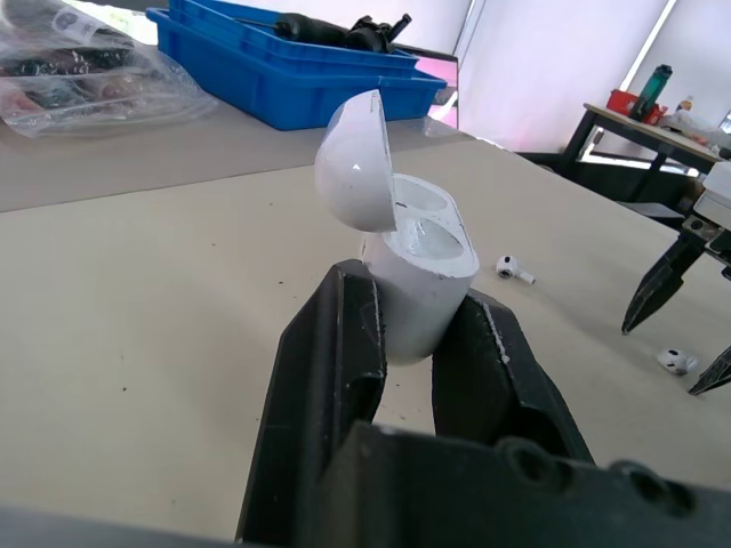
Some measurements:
Query: Estimate, in the real 3D scene, the distance from the case near column 425, row 276 to the spot at pixel column 47, row 80.
A: 237 mm
B: 369 mm
Result: B
Query: Work out how far the case near column 425, row 276 is from the camera's viewpoint.
A: 76 mm
B: 48 mm
Result: A
Query: I need to know which of the spot at pixel column 86, row 54 and the spot at pixel column 7, row 264 is farther from the camera.
A: the spot at pixel column 86, row 54
B: the spot at pixel column 7, row 264
Result: A
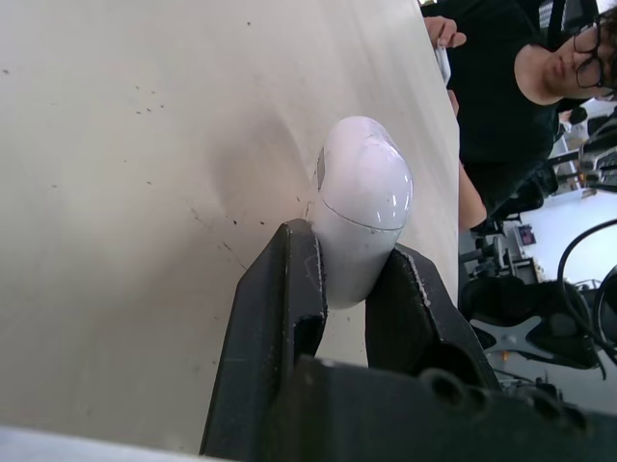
Query: Estimate, in the real 3D scene, the distance from the spot at pixel column 249, row 191 to the person near column 511, row 88.
A: 152 mm
B: 287 mm
C: 543 mm
D: 1026 mm
Result: D
Query: Work out how far the person near column 511, row 88 is from the camera's viewpoint.
A: 1776 mm
B: 930 mm
C: 3391 mm
Result: B
Query: I need to know which of the spot at pixel column 174, row 219 and the spot at pixel column 13, row 344 is farther from the camera.
A: the spot at pixel column 174, row 219
B: the spot at pixel column 13, row 344
Result: A
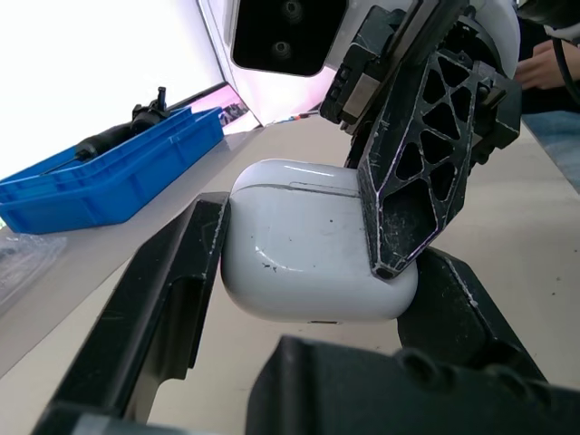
Query: Estimate, in the real 3D scene, the distance from the spot at pixel column 494, row 311 to the white earbud case near column 299, row 263.
A: 24 mm
B: 40 mm
Result: B
Query: Work out how far the white earbud case near column 299, row 263 is from the camera's viewpoint.
A: 40 mm
B: 76 mm
Result: B
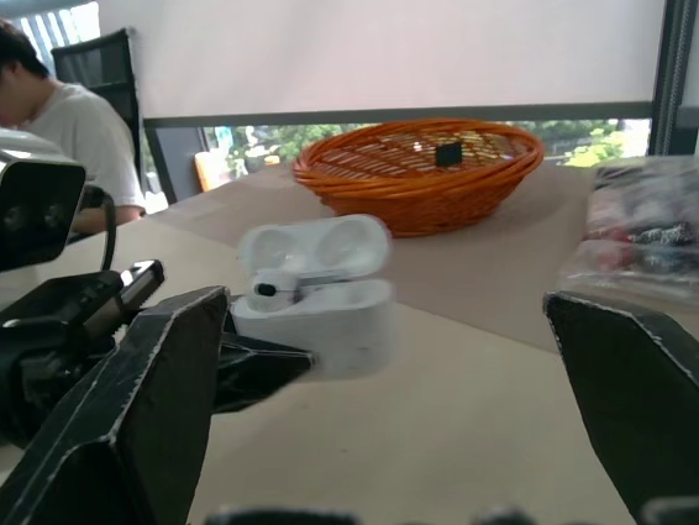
Query: Estimate, in the real 3D scene, the distance from the open case near column 314, row 288 to the person near column 31, row 114.
A: 614 mm
B: 2190 mm
C: 1159 mm
Result: C
Query: Work out how far the open case near column 314, row 288 is from the camera's viewpoint.
A: 82 mm
B: 172 mm
C: 249 mm
D: 119 mm
Result: B
